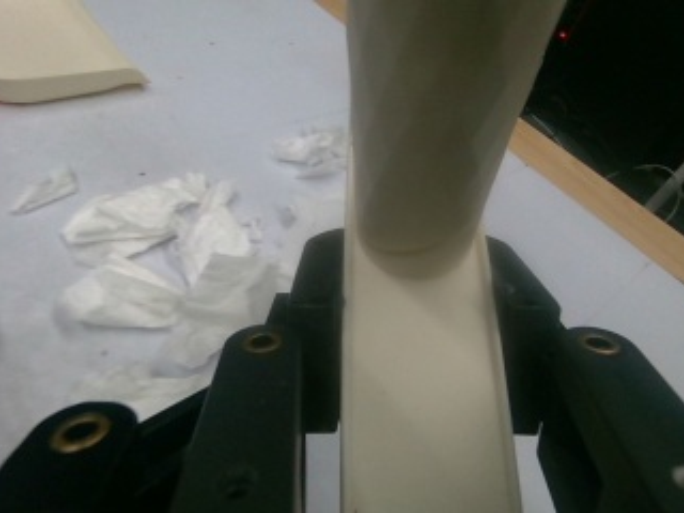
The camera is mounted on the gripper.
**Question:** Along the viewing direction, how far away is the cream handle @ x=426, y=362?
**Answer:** ~3.1 in

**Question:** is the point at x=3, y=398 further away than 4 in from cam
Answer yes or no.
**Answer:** yes

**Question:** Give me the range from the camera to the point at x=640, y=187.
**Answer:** ~59.1 in

